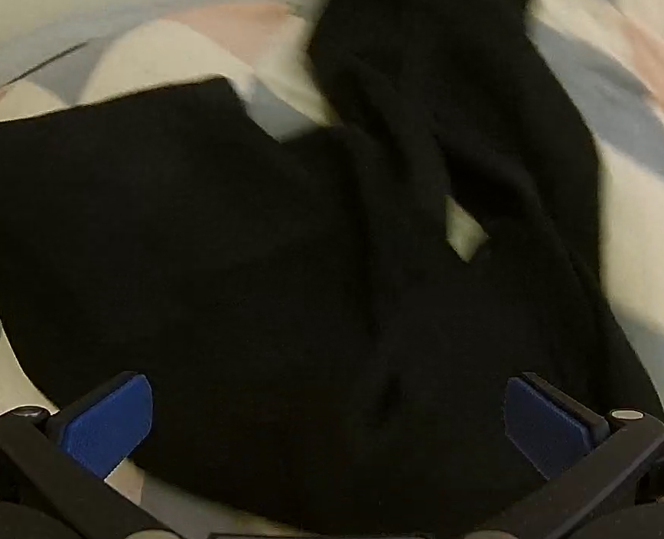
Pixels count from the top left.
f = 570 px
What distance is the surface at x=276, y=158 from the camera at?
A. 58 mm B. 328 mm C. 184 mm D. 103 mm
B
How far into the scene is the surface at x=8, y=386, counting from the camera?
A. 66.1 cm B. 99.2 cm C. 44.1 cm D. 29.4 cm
D
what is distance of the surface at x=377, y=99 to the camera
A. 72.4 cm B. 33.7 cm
B
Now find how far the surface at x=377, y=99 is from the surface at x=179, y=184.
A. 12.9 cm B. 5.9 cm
A
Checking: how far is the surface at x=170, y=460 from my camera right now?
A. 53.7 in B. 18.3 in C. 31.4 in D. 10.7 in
D
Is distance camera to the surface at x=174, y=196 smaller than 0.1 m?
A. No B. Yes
A
